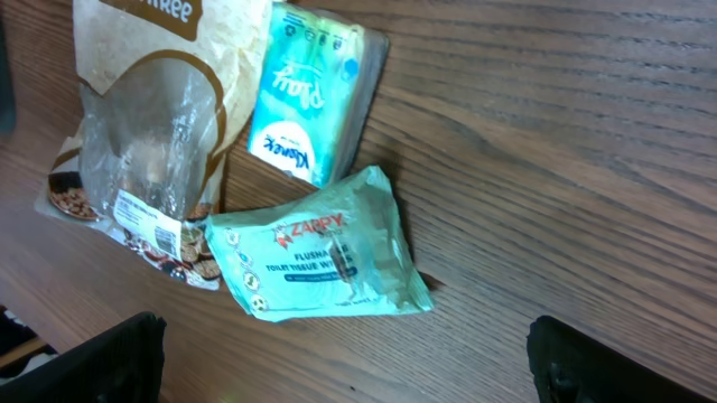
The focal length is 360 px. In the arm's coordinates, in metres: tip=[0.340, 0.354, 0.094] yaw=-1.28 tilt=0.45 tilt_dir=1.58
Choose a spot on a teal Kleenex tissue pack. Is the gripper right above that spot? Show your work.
Teal Kleenex tissue pack: at (325, 57)
Going straight down, the gripper lands at: (439, 215)
Offset right in the picture ≈ -0.049 m
Offset up in the picture ≈ 0.073 m
Picture right, in the arm's axes = (cos(yaw), sin(yaw)) = (cos(-1.28), sin(-1.28)) = (0.287, -0.958)
Picture up, in the arm's axes = (-sin(yaw), cos(yaw)) = (0.958, 0.287)
Move = offset right × picture right + offset up × picture up = -0.049 × (0.287, -0.958) + 0.073 × (0.958, 0.287) = (0.056, 0.068) m
Goal = tip + move = (0.340, 0.354) + (0.056, 0.068) = (0.396, 0.422) m
Length of the move = √(0.056² + 0.068²) = 0.088 m
Lined up (within 0.02 m)? 0.088 ≥ 0.02, so no
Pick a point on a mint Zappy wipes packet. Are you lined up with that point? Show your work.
Mint Zappy wipes packet: at (312, 255)
Going straight down, the gripper lands at: (439, 215)
Offset right in the picture ≈ -0.059 m
Offset up in the picture ≈ -0.023 m
Picture right, in the arm's axes = (cos(yaw), sin(yaw)) = (cos(-1.28), sin(-1.28)) = (0.287, -0.958)
Picture up, in the arm's axes = (-sin(yaw), cos(yaw)) = (0.958, 0.287)
Move = offset right × picture right + offset up × picture up = -0.059 × (0.287, -0.958) + (-0.023) × (0.958, 0.287) = (-0.039, 0.050) m
Goal = tip + move = (0.340, 0.354) + (-0.039, 0.050) = (0.301, 0.404) m
Length of the move = √((-0.039)² + 0.050²) = 0.063 m
Lined up (within 0.02 m)? 0.063 ≥ 0.02, so no
